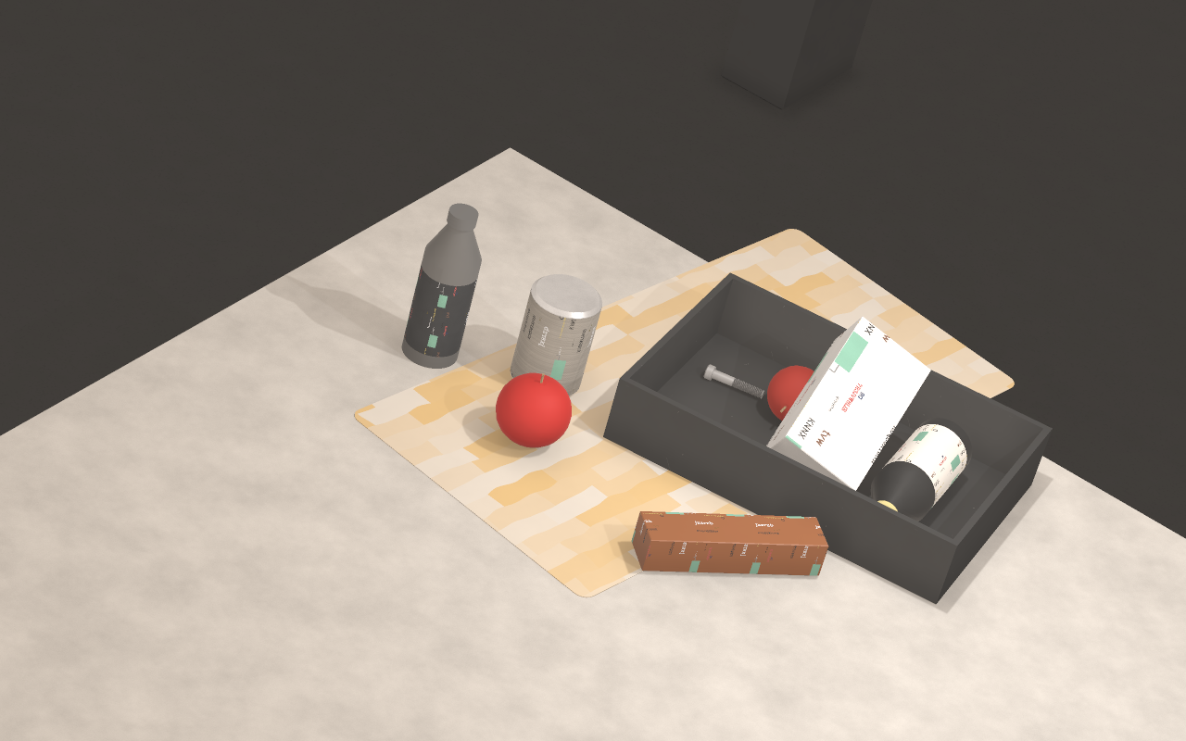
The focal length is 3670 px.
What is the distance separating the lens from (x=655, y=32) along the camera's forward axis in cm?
591.1

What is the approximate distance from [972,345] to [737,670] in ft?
6.493

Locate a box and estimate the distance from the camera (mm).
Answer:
[729,544], 3559 mm

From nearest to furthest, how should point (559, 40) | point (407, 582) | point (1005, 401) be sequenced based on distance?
point (407, 582)
point (1005, 401)
point (559, 40)

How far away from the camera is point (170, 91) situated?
5445 mm

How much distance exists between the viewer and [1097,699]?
139.93 inches

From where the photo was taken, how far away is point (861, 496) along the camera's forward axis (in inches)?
142.02

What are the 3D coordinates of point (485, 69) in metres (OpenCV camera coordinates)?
(-0.166, -0.468, 5.701)

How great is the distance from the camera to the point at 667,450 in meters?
3.689

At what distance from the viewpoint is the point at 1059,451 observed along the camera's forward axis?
5204mm

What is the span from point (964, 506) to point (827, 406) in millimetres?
201

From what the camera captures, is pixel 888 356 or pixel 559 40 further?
pixel 559 40

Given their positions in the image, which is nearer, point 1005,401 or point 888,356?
point 888,356

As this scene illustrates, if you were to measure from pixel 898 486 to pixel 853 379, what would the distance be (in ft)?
0.386

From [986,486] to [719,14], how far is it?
2330 mm

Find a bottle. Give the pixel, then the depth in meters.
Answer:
[923,468], 3.687 meters

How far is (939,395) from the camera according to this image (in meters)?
3.817

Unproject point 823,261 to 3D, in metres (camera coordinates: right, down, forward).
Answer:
(0.256, -0.121, 4.081)

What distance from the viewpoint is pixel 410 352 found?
374.9cm
